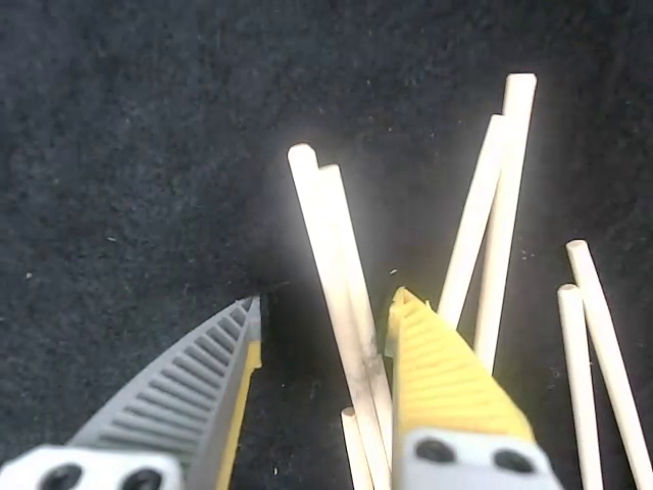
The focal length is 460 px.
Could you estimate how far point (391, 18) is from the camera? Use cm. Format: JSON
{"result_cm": 9.9}
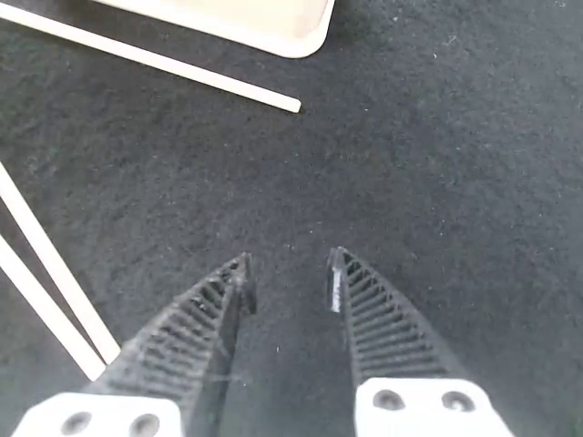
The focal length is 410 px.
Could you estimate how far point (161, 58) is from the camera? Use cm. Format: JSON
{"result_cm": 19.3}
